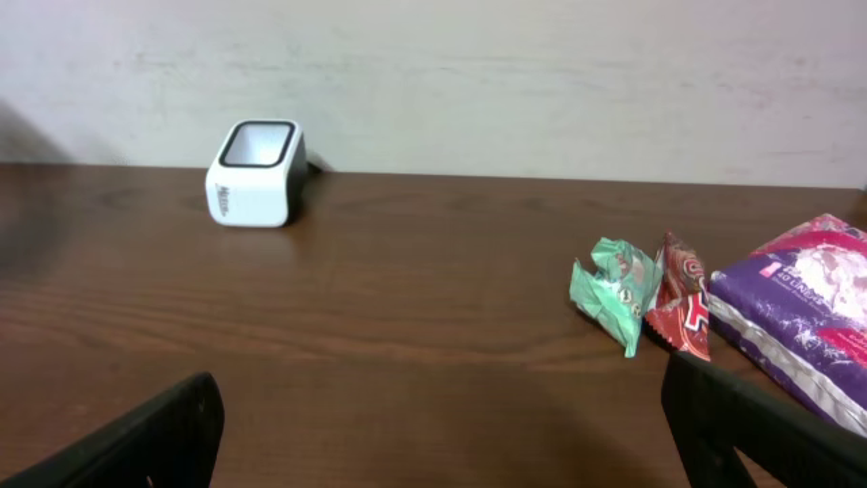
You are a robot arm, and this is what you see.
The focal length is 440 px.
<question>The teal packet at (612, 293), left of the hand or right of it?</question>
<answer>right</answer>
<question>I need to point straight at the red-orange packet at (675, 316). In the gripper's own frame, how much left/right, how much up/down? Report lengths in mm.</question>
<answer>right: 174 millimeters and down: 106 millimeters</answer>
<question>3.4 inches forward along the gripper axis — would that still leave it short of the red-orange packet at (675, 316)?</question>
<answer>yes</answer>
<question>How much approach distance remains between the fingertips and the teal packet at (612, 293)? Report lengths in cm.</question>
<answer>21.0 centimeters</answer>
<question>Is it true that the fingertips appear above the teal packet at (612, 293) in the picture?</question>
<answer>no</answer>
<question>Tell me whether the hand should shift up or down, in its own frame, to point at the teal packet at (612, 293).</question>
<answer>down</answer>
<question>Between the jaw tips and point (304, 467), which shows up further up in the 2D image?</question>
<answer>the jaw tips</answer>
